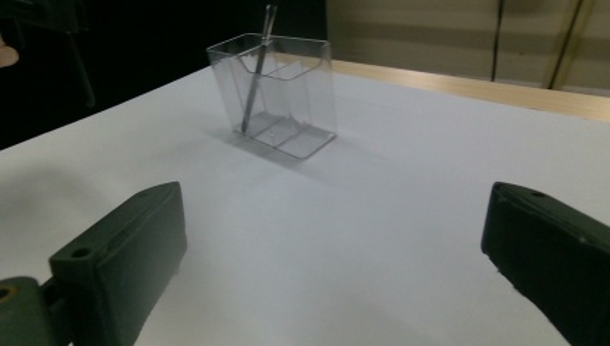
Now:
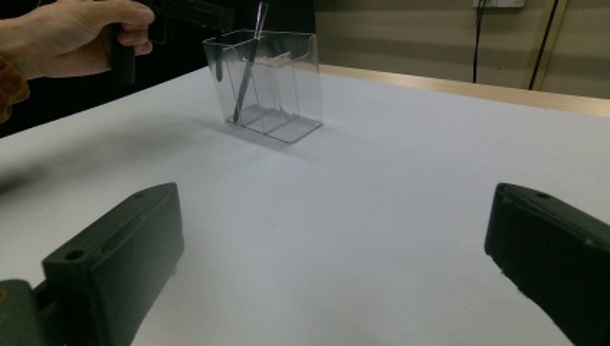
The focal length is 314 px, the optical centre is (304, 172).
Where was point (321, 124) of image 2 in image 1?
[335, 136]
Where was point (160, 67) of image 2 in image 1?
[167, 61]
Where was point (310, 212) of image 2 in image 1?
[323, 244]
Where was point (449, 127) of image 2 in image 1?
[474, 140]
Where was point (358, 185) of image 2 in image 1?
[376, 211]
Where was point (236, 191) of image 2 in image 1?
[245, 215]
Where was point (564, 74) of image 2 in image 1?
[594, 58]
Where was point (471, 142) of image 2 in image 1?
[499, 159]
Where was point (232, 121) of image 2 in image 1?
[240, 132]
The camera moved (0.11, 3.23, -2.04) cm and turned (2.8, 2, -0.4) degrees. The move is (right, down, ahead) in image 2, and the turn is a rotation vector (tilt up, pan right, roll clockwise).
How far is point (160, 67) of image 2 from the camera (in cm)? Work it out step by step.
Same point in image 1: (167, 61)
Lens distortion: small
Corrected for the turn = (167, 61) rotated by (-2.8, -2, 0.4) degrees = (157, 75)
Parallax in y = 75 − 67 = 8 px, too small to triangulate
Depth by eye ≈ 90.1 cm
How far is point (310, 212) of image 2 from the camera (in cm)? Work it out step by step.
Same point in image 1: (323, 244)
Lens distortion: small
Corrected for the turn = (323, 244) rotated by (-2.8, -2, 0.4) degrees = (312, 260)
Parallax in y = 260 − 212 = 48 px
Pixels from centre = 260 − 172 = 88 px
Depth = (focal length × move down − pixels from centre × move ahead) / parallax = (314 × 3.23 − 88 × (-2.04)) / 48 = (1014.22 − (-179.52)) / 48 = 1193.74 / 48 = 24.9 cm
